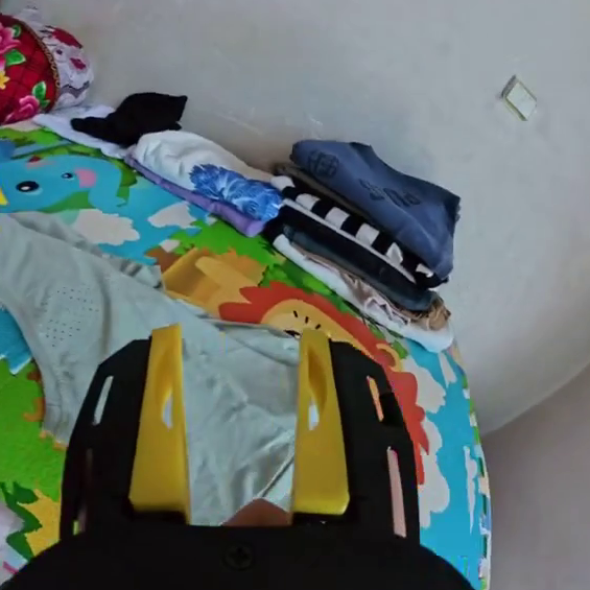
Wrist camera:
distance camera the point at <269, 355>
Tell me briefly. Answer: The camera is separated from the point at <269, 355> by 16.1 inches.
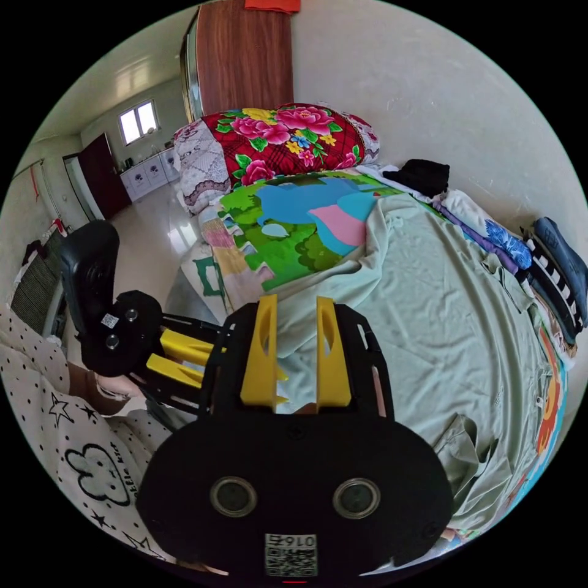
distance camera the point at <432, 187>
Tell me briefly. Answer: The camera is separated from the point at <432, 187> by 17.8 inches.
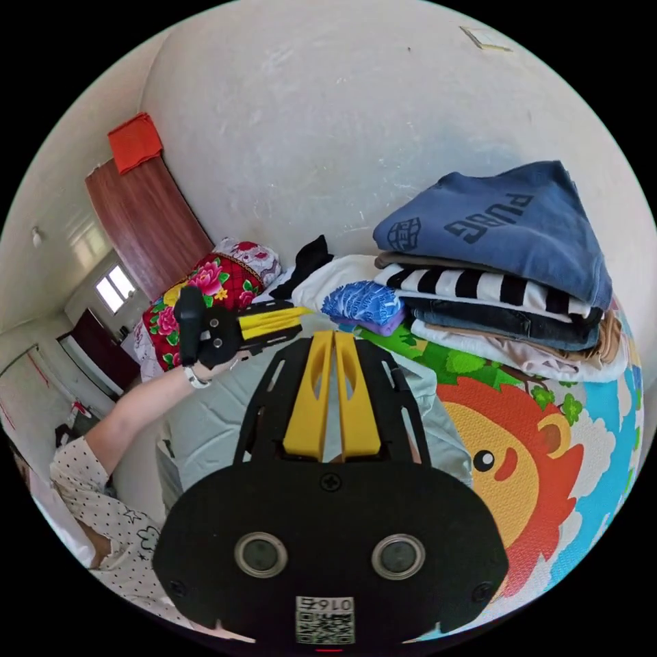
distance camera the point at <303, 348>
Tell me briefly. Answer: The camera is separated from the point at <303, 348> by 3.9 inches.
